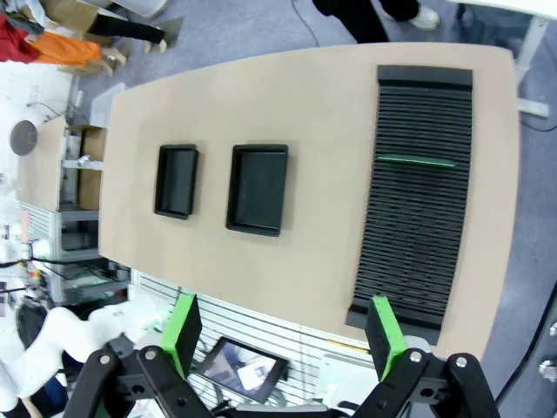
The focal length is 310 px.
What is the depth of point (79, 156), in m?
1.99
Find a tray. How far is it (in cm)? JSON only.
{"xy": [258, 176], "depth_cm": 68.3}
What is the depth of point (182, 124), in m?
0.79
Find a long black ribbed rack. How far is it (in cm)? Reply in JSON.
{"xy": [420, 173], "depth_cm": 49.9}
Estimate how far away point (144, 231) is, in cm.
88.3
